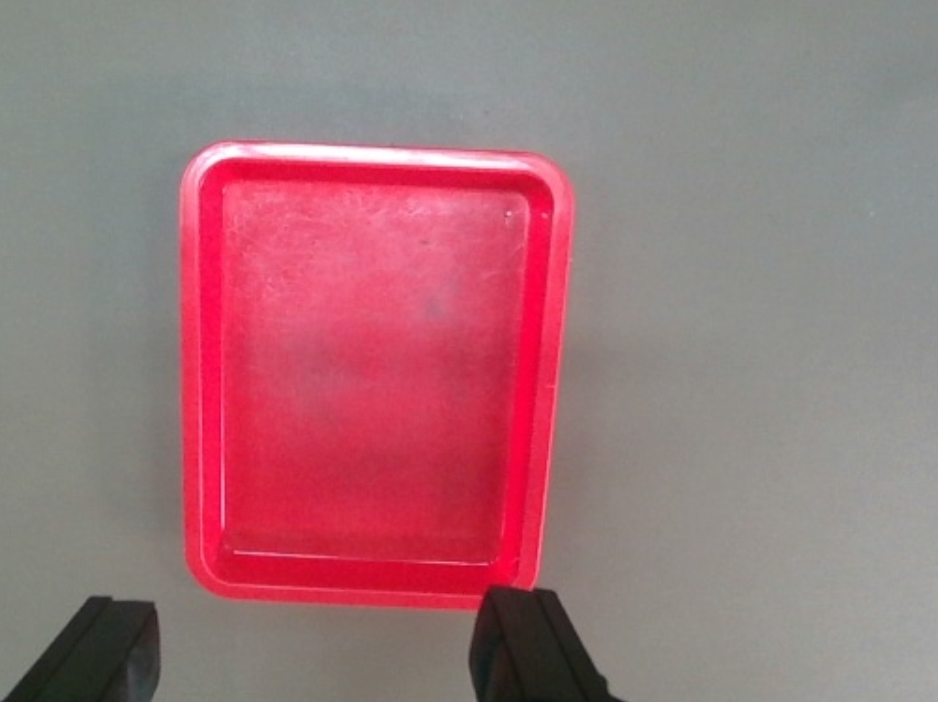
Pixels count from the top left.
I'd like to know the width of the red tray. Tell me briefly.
Approximately 26.2 centimeters.

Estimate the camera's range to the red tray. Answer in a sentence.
It's 52.4 centimeters away.

